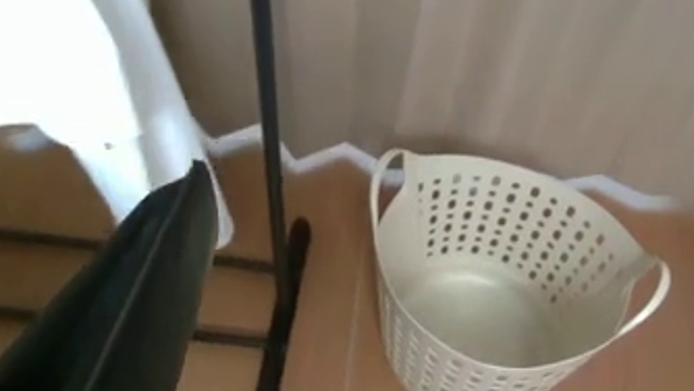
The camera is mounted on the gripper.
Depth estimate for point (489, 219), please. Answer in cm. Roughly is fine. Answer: About 121 centimeters from the camera.
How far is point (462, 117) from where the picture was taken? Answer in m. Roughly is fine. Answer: 1.36 meters.
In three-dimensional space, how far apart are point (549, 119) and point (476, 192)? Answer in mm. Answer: Best guess: 297 millimeters.
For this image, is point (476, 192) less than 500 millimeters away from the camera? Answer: nope
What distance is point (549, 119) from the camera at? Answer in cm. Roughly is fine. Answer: Approximately 134 centimeters.
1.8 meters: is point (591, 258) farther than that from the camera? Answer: nope
